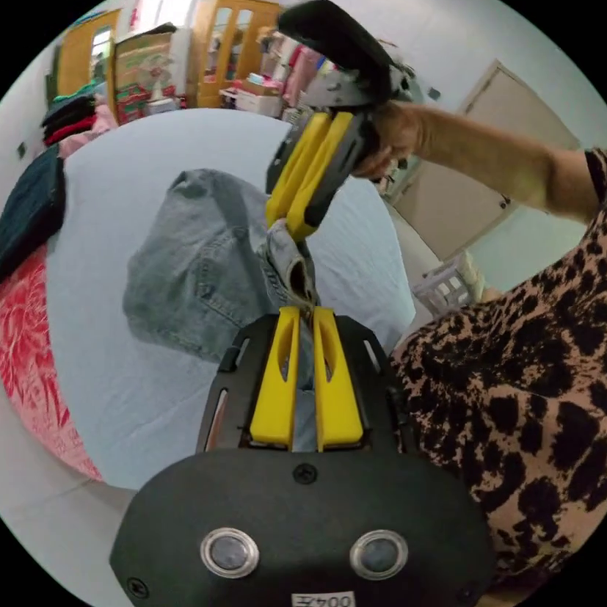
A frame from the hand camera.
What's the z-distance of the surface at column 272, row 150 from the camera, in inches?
22in.
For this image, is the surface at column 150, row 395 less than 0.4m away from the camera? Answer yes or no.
Yes.
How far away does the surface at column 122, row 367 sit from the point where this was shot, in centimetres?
22cm.
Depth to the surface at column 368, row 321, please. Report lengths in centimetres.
40cm.
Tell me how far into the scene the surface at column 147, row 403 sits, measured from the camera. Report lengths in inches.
9in.
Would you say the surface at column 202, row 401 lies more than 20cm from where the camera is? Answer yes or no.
Yes.
